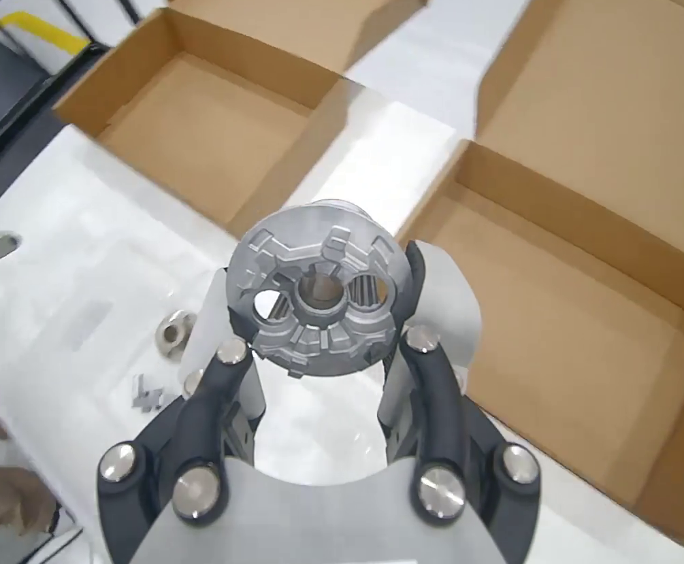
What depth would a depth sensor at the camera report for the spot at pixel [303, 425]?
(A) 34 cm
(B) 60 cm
A

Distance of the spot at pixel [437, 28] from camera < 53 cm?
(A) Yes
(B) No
B

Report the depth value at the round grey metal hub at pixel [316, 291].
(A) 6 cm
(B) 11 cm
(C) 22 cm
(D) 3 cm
B

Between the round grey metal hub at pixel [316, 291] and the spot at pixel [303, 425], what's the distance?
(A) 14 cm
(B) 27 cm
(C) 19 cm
B

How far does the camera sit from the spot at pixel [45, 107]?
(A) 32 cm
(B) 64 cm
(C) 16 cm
B

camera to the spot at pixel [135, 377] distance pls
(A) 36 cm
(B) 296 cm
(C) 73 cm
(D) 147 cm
A

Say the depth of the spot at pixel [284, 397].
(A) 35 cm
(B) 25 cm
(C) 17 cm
A

